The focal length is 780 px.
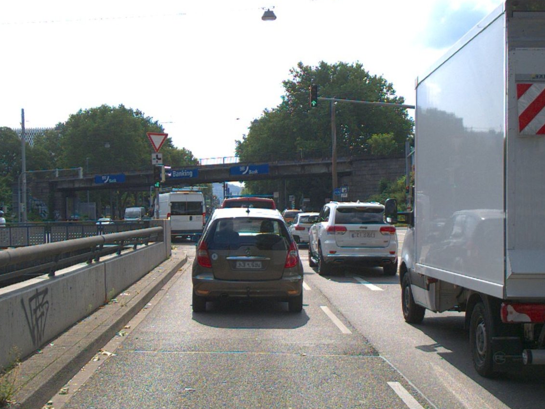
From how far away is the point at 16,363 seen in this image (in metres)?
6.89

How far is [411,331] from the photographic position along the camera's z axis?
1052 cm

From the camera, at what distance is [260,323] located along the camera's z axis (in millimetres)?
10986

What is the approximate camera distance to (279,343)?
9.40 meters

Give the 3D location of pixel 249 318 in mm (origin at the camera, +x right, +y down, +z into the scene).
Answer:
(-344, 1603, 11492)

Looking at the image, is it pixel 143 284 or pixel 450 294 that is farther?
pixel 143 284

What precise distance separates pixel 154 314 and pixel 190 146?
19289mm

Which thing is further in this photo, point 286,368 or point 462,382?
point 286,368

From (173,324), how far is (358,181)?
67724 mm

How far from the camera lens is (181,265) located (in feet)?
68.2

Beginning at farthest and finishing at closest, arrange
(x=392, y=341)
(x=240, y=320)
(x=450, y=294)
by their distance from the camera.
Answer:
(x=240, y=320) → (x=450, y=294) → (x=392, y=341)

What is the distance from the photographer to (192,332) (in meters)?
10.1

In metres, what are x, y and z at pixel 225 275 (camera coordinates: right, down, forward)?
(-0.73, 1.05, 12.15)

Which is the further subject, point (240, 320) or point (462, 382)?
point (240, 320)

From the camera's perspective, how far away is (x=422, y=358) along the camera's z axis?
27.8 feet

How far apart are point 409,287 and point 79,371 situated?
208 inches

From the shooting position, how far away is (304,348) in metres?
8.97

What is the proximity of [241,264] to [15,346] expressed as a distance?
5511 millimetres

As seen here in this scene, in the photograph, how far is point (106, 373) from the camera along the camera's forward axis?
7491 millimetres

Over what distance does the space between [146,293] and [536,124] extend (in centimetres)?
834

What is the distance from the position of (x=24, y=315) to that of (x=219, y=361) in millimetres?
2032

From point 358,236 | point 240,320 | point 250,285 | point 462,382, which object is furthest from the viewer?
point 358,236

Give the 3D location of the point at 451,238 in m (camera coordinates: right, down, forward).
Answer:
(1.82, 0.32, 8.00)
